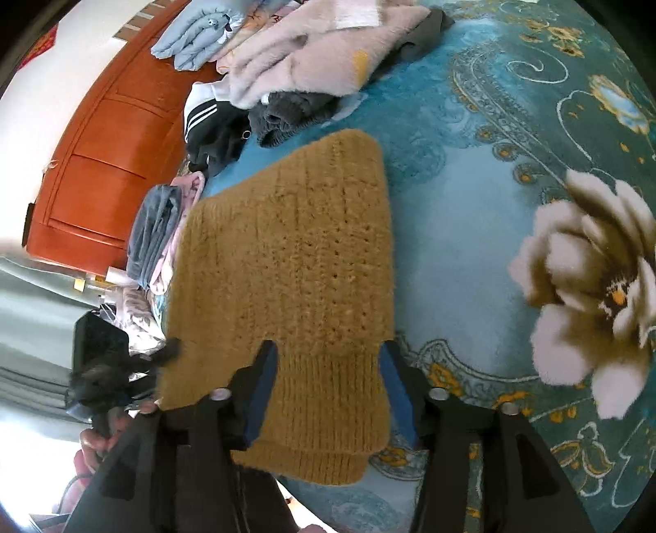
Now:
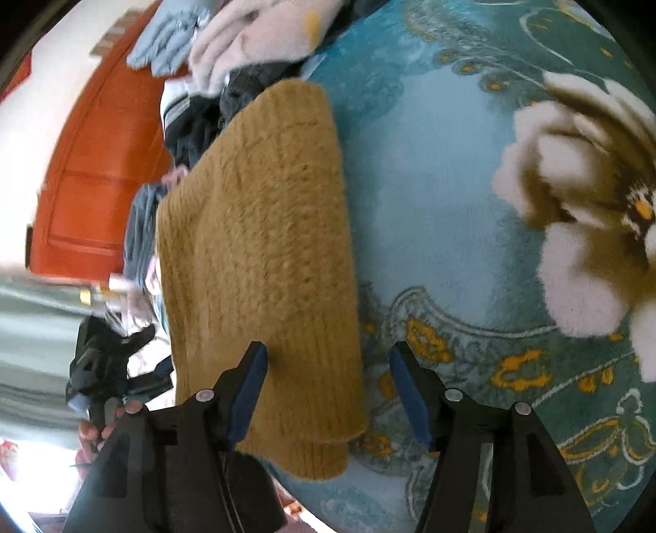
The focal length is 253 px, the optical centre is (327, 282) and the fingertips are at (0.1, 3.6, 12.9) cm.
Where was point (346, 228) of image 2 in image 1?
[391, 285]
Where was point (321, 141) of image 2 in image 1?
[379, 203]
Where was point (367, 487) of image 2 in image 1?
[381, 491]
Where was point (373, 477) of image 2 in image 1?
[388, 483]
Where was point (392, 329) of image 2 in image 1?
[418, 369]
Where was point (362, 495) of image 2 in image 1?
[376, 499]
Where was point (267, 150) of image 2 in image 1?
[331, 198]
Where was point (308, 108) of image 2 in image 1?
[371, 167]
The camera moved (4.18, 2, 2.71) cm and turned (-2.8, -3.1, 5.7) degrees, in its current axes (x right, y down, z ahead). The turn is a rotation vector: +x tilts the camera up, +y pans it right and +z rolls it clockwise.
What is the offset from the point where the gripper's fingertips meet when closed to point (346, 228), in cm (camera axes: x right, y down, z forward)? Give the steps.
In image 1: (391, 285)
Lens distortion: small
With the camera's turn undone = (391, 285) rotated by (2.8, 3.1, -5.7) degrees = (405, 265)
Shift in x = 405 - 346 = 59 px
Pixels from centre = 405 - 327 = 78 px
Depth = (focal length * move right - pixels from centre * move ahead) / shift = (253 * 4.18 - 78 * 2.71) / 59 = (1057.54 - 211.38) / 59 = 846.16 / 59 = 14.3 cm
Right of the camera = (x - centre x) * depth / focal length = (346 - 327) * 14.3 / 253 = 1.1 cm
Down from the camera = (y - centre y) * depth / focal length = (228 - 282) * 14.3 / 253 = -3.1 cm
From the fingertips = (right, down, depth) - fingertips = (1.1, -3.1, 14.3) - (0.1, 3.6, 12.9) = (1.0, -6.7, 1.4) cm
Between the fingers? no
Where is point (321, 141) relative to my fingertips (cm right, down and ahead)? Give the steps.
In image 1: (379, 203)
Lens distortion: noticeable, but triangulation still works here
With the camera's turn undone = (379, 203) rotated by (2.8, 3.1, -5.7) degrees = (385, 183)
Shift in x = 385 - 321 = 64 px
Pixels from centre = 385 - 327 = 58 px
Depth = (focal length * move right - pixels from centre * move ahead) / shift = (253 * 4.18 - 58 * 2.71) / 64 = (1057.54 - 157.18) / 64 = 900.36 / 64 = 14.1 cm
Right of the camera ≈ -0.4 cm
Down from the camera ≈ -8.9 cm
From the fingertips = (right, down, depth) - fingertips = (-0.4, -8.9, 14.1) - (0.1, 3.6, 12.9) = (-0.5, -12.5, 1.2) cm
Between the fingers? no
